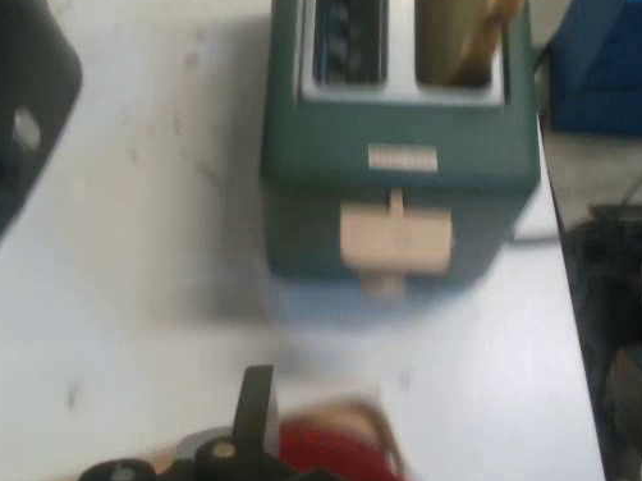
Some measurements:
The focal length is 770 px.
Q: Locate a green toaster with one point.
A: (402,198)
Q: What's the range from the camera to pixel (427,210) in inches? A rough figure will do.
A: 14 inches
Q: Which is farther from the spot the photo was taken from, the bread slice near (477,4) or pixel (420,389)?
A: pixel (420,389)
